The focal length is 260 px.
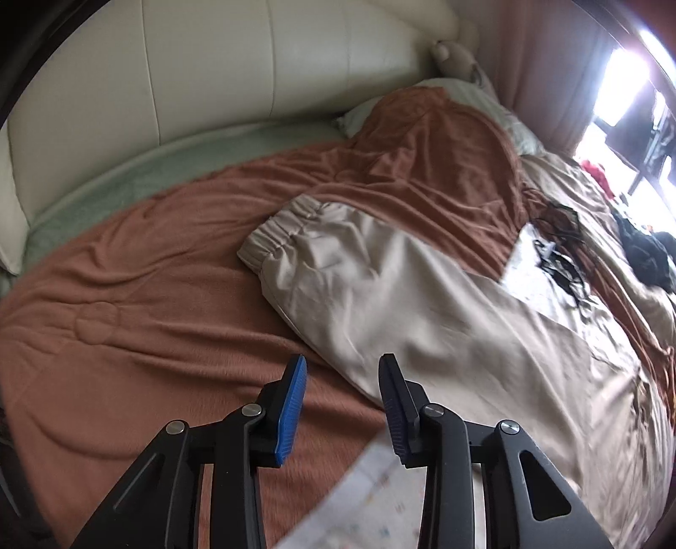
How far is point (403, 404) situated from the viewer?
0.079m

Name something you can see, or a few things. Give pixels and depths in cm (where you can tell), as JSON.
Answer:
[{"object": "rust blanket", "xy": [148, 303], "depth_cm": 16.8}, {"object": "cream padded headboard", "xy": [211, 72]}, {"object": "elastic cuff", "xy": [274, 237], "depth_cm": 21.0}]

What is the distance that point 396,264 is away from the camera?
0.789ft

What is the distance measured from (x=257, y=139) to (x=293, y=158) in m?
0.112

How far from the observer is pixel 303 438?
0.466ft

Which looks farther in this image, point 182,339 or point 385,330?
point 385,330

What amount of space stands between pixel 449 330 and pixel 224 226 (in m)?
0.233

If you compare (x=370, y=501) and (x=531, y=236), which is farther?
(x=531, y=236)

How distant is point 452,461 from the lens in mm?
50

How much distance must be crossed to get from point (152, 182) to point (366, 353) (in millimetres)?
360

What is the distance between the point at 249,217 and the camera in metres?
0.248

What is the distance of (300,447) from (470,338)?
0.542 ft

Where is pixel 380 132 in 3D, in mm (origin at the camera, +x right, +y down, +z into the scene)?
(81, -325, 442)

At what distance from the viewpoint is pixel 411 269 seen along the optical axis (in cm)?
24.3

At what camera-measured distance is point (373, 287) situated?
0.214m

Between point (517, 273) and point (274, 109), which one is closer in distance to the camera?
point (517, 273)

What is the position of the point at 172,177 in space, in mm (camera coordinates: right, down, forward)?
(-238, -167, 285)

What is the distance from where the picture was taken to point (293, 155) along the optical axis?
0.376m
